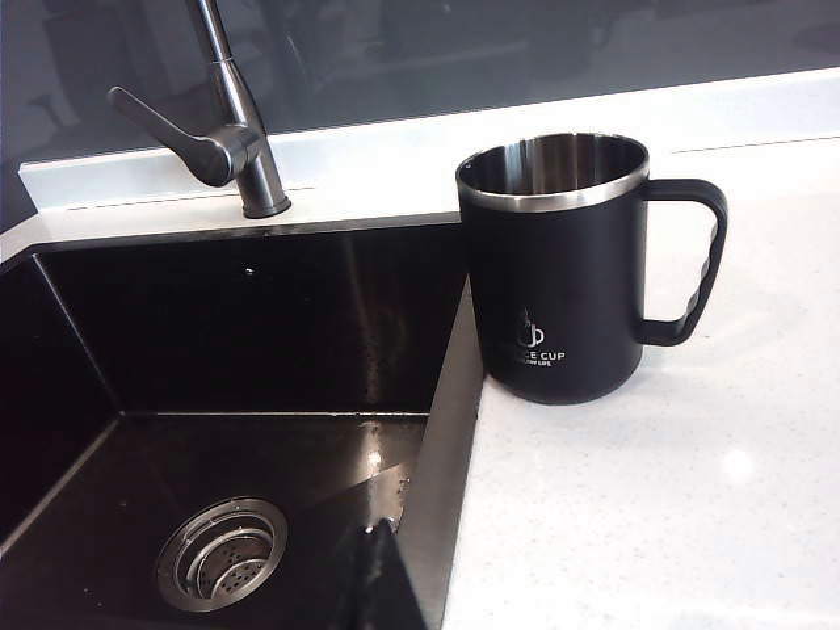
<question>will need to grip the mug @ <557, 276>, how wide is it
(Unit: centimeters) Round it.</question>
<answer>11 cm</answer>
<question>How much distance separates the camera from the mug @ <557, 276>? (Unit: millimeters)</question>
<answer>255 mm</answer>
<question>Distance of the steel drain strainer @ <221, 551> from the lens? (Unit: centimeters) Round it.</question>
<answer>45 cm</answer>
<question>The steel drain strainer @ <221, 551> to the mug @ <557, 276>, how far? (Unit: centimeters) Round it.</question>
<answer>35 cm</answer>
